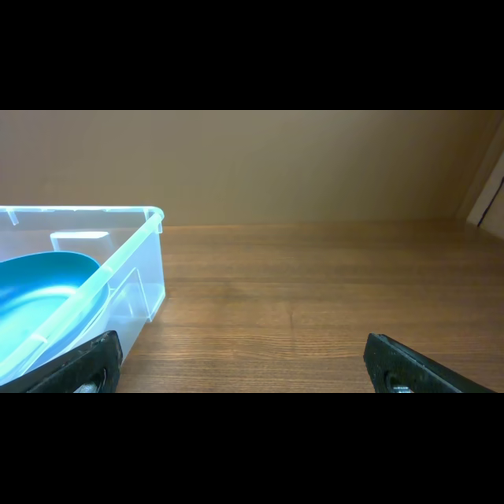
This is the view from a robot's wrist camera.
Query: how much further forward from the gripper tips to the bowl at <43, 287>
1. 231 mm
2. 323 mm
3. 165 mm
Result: 1
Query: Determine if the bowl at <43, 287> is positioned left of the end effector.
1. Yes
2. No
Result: 1
